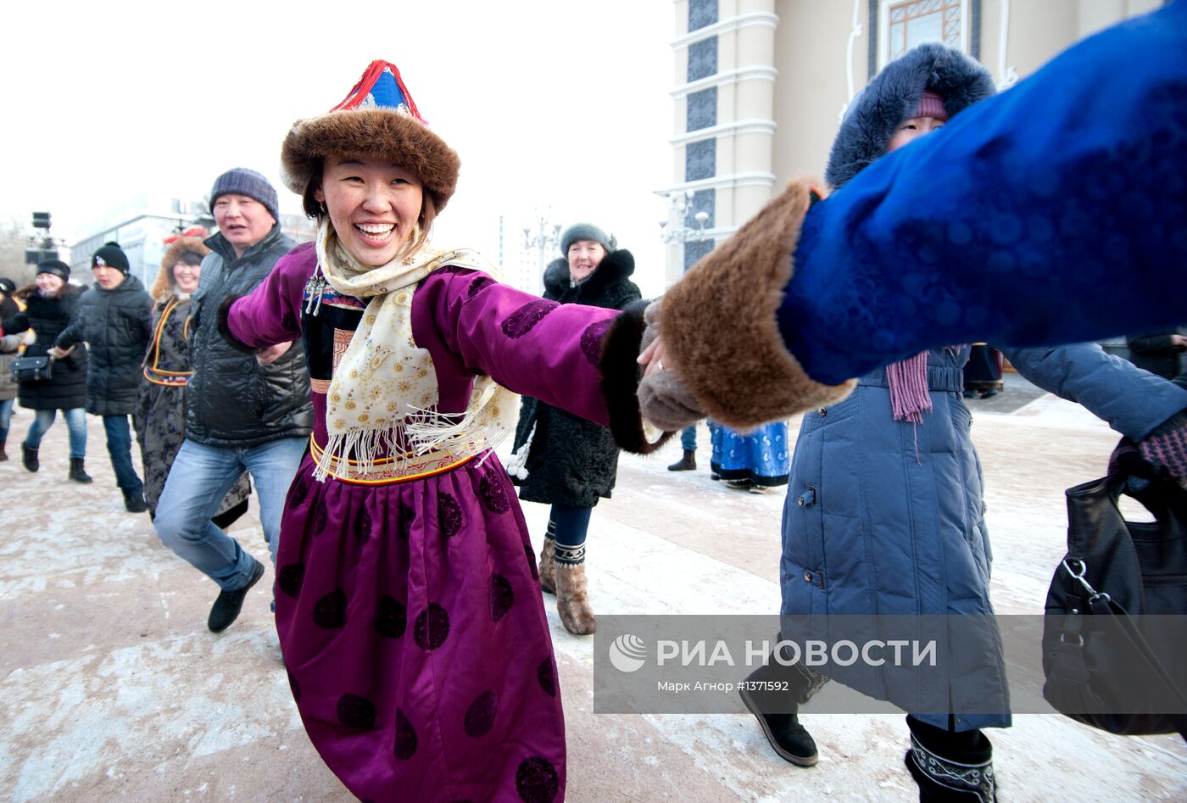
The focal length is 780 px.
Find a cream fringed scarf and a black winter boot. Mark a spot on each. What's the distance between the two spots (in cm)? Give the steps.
Cream fringed scarf: at (397, 370), depth ≈ 122.5 cm
Black winter boot: at (782, 707), depth ≈ 164.9 cm
Offset in the image plane ≈ 99.9 cm
Depth offset = 164.9 − 122.5 = 42.4 cm
Distance = √(offset in the image plane² + depth offset²) = √(99.9² + 42.4²) = 108.5 cm
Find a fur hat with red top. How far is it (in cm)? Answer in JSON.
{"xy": [373, 136], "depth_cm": 131.6}
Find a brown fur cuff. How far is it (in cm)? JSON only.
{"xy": [743, 322], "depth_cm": 70.1}
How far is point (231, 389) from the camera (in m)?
2.047
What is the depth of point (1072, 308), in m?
0.605
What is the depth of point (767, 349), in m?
0.698
